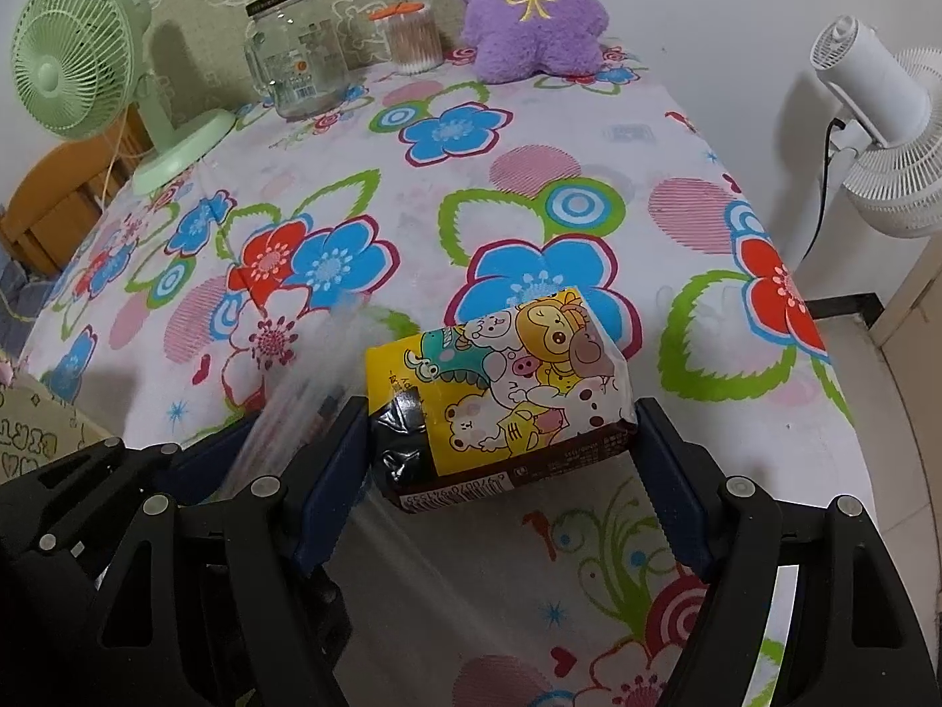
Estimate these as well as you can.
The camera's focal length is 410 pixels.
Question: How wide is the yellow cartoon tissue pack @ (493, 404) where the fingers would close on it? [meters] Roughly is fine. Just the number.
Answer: 0.05

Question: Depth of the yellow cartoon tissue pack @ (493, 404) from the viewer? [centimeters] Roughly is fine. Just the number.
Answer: 11

